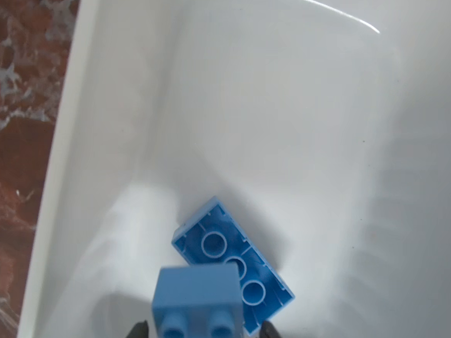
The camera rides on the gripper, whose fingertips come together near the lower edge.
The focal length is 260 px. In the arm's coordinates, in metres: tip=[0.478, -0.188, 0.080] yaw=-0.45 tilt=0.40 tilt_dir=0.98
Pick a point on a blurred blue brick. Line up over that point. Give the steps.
Blurred blue brick: at (194, 292)
Where the gripper would land: (202, 335)
Error right in the image ~ -0.003 m
Error up in the image ~ 0.017 m
Image right, in the arm's axes = (cos(yaw), sin(yaw)) = (cos(-0.45), sin(-0.45)) = (0.900, -0.435)
Image up, in the arm's axes = (-sin(yaw), cos(yaw)) = (0.435, 0.900)
Move = error right * image right + error up * image up = -0.003 * (0.900, -0.435) + 0.017 * (0.435, 0.900) = (0.005, 0.017) m
New position = tip + move = (0.478, -0.188) + (0.005, 0.017) = (0.483, -0.171) m
Length of the move = sqrt(0.005**2 + 0.017**2) = 0.018 m
Lined up before the move (within 0.02 m)? 0.018 < 0.02, so yes
